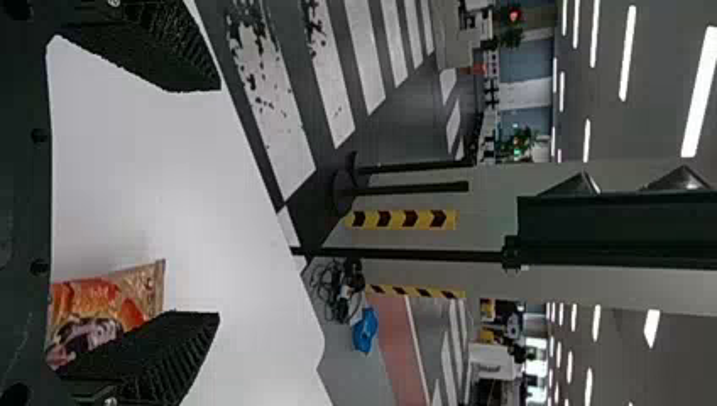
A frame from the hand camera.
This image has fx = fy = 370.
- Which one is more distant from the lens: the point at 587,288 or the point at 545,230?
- Between the point at 587,288 and the point at 545,230, the object deeper in the scene is the point at 587,288.
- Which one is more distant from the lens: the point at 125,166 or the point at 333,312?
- Between the point at 125,166 and the point at 333,312, the object deeper in the scene is the point at 333,312.
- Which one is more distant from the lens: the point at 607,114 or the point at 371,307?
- Between the point at 607,114 and the point at 371,307, the object deeper in the scene is the point at 607,114.
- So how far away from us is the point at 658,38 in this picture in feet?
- From where the picture was taken, the point at 658,38 is about 13.3ft away.
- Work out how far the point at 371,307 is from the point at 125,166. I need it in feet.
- The distance of the point at 371,307 from the point at 125,166 is about 8.8ft.
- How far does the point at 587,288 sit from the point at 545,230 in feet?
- Taking depth into account, the point at 545,230 and the point at 587,288 are 3.6ft apart.
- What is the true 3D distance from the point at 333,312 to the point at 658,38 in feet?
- The distance from the point at 333,312 to the point at 658,38 is 15.1ft.
